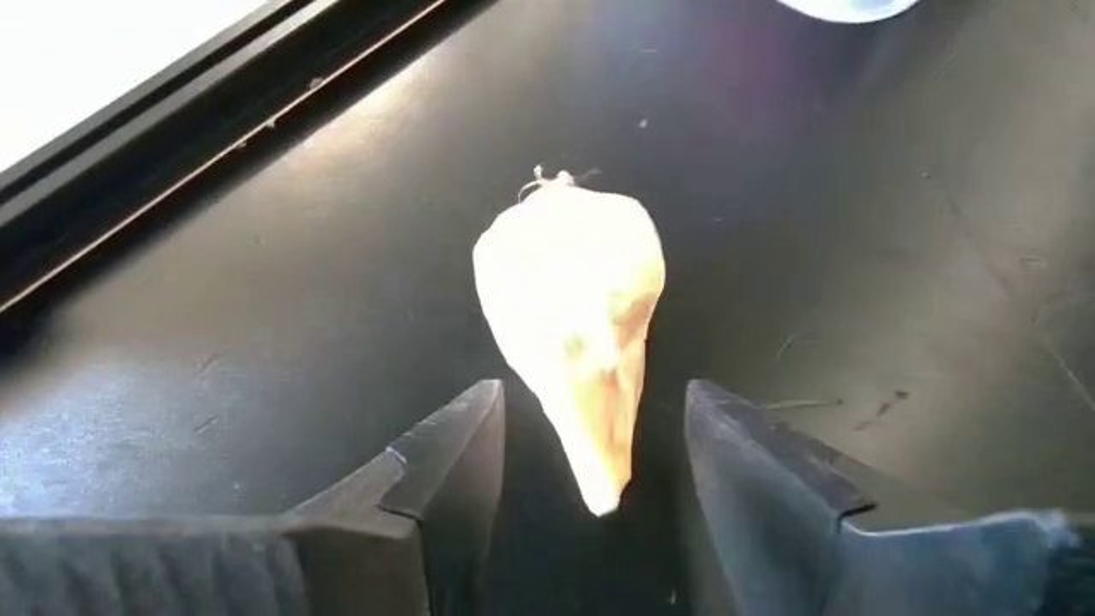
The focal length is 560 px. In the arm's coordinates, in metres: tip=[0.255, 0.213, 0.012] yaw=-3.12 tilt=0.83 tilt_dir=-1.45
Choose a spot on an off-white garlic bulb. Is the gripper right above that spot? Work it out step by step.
Off-white garlic bulb: pixel (574, 308)
Spot straight below the gripper: (602, 409)
Gap right in the picture ~ -0.004 m
Gap up in the picture ~ 0.012 m
Picture right, in the arm's axes = (cos(yaw), sin(yaw)) = (cos(-3.12), sin(-3.12)) = (-1.000, -0.022)
Picture up, in the arm's axes = (-sin(yaw), cos(yaw)) = (0.022, -1.000)
Move = gap right * picture right + gap up * picture up = -0.004 * (-1.000, -0.022) + 0.012 * (0.022, -1.000) = (0.004, -0.012) m
New position = tip + move = (0.255, 0.213) + (0.004, -0.012) = (0.259, 0.201) m
Length of the move = sqrt(0.004**2 + (-0.012)**2) = 0.013 m
Lined up (within 0.02 m)? 0.013 < 0.02, so yes
